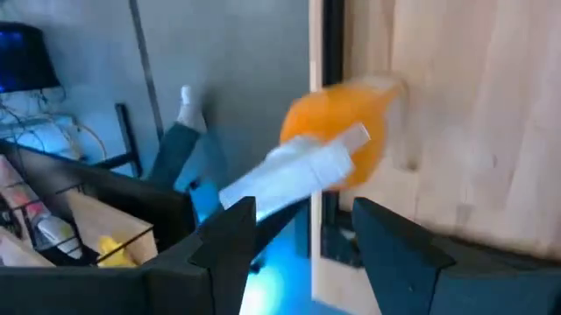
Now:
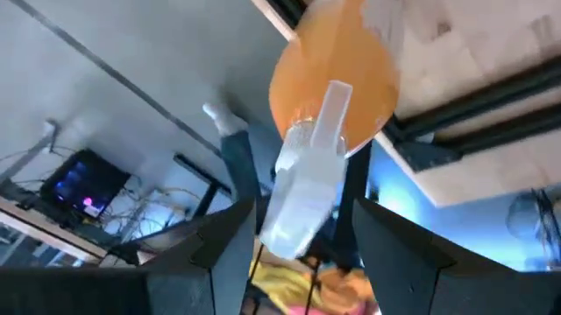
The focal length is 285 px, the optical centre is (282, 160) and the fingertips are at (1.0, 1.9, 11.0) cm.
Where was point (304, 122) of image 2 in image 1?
[307, 139]
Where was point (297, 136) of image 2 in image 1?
[302, 143]
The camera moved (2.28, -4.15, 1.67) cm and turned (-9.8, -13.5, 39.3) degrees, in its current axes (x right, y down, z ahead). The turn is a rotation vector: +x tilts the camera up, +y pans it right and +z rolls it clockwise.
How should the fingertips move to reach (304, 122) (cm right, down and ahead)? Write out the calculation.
Match in image 1: (307, 139)
Lens distortion: small
Without the rotation = (307, 139) rotated by (9.8, 13.5, -39.3) degrees = (336, 55)
Parallax in y = 55 - 122 = -67 px
Pixels from centre = 55 - 160 = -105 px
Depth = (focal length * move down - pixels from centre * move ahead) / parallax = (285 * (-4.15) - (-105) * 1.67) / (-67) = (-1182.75 - (-175.35)) / (-67) = -1007.4 / (-67) = 15.0 cm
Right of the camera = (x - centre x) * depth / focal length = (304 - 282) * 15.0 / 285 = 1.2 cm
Down from the camera = (y - centre y) * depth / focal length = (122 - 160) * 15.0 / 285 = -2.0 cm
From the fingertips = (right, down, depth) - fingertips = (1.2, -2.0, 15.0) - (1.0, 1.9, 11.0) = (0.2, -3.9, 4.0) cm
Is that point where the fingertips would close? no
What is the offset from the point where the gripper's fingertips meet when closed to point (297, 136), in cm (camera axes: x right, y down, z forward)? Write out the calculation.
Match in image 1: (302, 143)
Lens distortion: small
Without the rotation = (302, 143) rotated by (9.8, 13.5, -39.3) degrees = (335, 62)
Parallax in y = 62 - 136 = -74 px
Pixels from centre = 62 - 160 = -98 px
Depth = (focal length * move down - pixels from centre * move ahead) / parallax = (285 * (-4.15) - (-98) * 1.67) / (-74) = (-1182.75 - (-163.66)) / (-74) = -1019.09 / (-74) = 13.8 cm
Right of the camera = (x - centre x) * depth / focal length = (297 - 282) * 13.8 / 285 = 0.7 cm
Down from the camera = (y - centre y) * depth / focal length = (136 - 160) * 13.8 / 285 = -1.2 cm
From the fingertips = (right, down, depth) - fingertips = (0.7, -1.2, 13.8) - (1.0, 1.9, 11.0) = (-0.3, -3.1, 2.8) cm
Is that point where the fingertips would close? no
